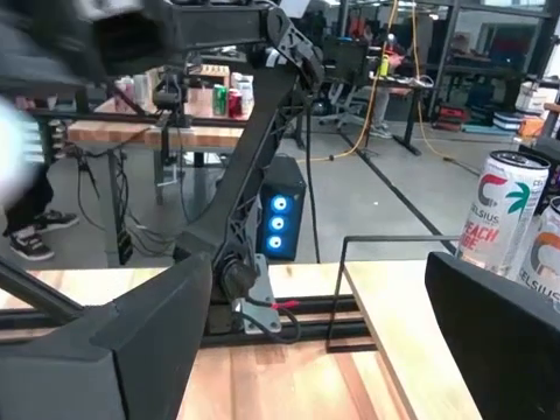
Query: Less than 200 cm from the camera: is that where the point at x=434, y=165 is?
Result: no
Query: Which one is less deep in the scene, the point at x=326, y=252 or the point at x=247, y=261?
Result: the point at x=247, y=261
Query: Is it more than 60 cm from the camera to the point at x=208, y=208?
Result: no
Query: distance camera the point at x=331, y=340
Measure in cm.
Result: 53.5 cm
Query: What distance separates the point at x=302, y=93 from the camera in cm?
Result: 46.8 cm
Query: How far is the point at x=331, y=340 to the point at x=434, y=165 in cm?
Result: 378.6 cm
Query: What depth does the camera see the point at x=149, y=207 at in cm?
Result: 229.6 cm
